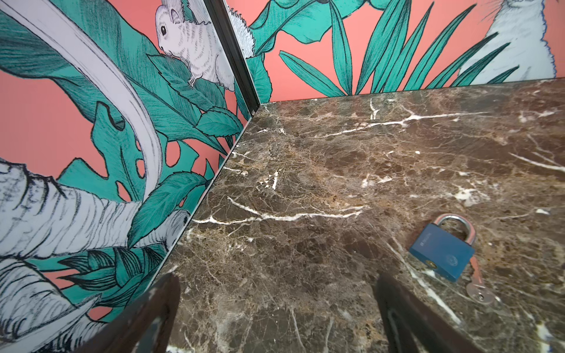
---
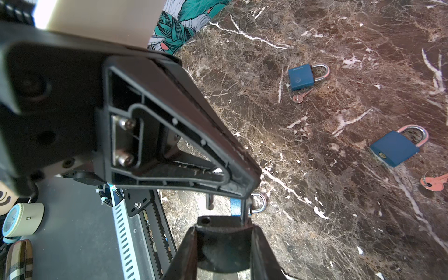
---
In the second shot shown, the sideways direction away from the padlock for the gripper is left.
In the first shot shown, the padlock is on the right.
